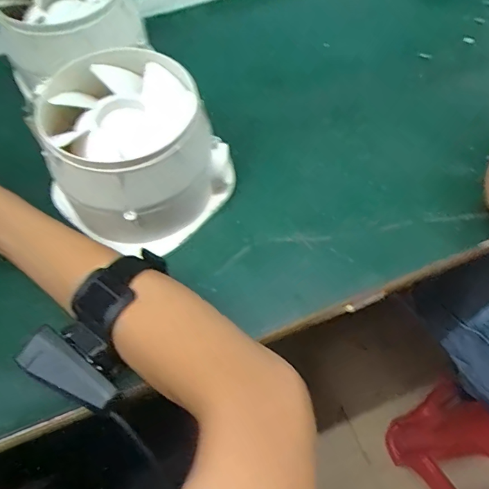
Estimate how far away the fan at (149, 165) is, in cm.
36.0
